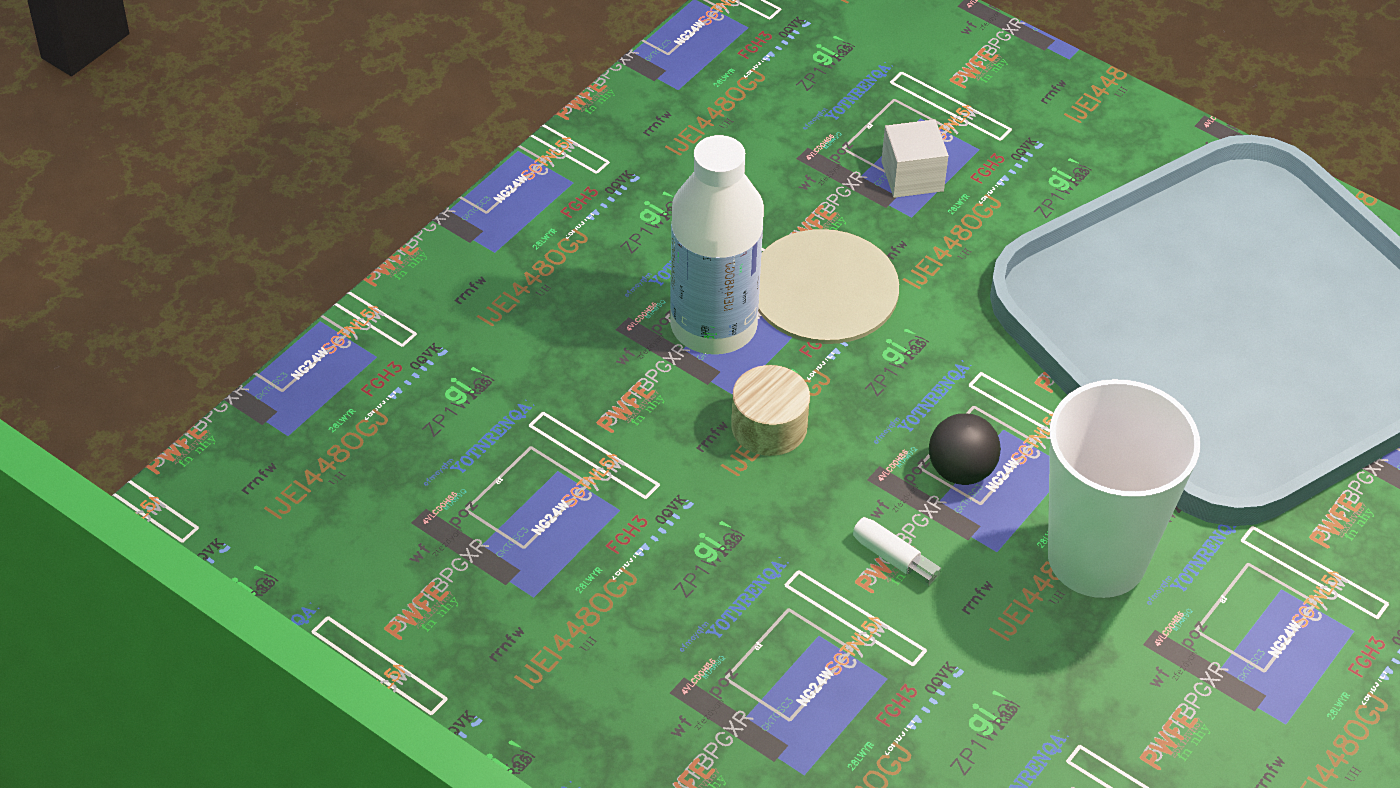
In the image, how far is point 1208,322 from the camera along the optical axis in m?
1.642

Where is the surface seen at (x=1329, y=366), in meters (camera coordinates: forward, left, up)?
(1.621, -0.393, 0.017)

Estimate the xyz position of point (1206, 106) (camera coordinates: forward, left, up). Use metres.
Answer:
(2.994, -0.584, 0.331)

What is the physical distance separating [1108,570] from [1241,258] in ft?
0.972

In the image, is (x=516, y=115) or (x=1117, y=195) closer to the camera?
(x=1117, y=195)

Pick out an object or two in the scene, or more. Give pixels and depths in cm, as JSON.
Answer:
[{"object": "coaster", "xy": [826, 286], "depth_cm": 165.5}, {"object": "cylinder", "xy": [770, 410], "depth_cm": 155.3}]

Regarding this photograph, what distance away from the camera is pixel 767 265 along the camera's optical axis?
1665 mm

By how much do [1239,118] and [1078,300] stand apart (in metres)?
1.407

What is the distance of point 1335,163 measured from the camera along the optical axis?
2938 mm

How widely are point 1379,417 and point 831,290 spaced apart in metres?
0.348

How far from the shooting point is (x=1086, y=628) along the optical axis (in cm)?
149.4

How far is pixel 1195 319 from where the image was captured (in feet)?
5.393

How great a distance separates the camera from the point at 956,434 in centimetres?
153.1

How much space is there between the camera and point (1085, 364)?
1.618m

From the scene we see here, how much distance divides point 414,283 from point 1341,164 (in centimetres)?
158.2

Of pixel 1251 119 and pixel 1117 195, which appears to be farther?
pixel 1251 119

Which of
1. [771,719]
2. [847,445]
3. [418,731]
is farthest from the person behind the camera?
[847,445]

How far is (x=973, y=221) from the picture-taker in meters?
1.699
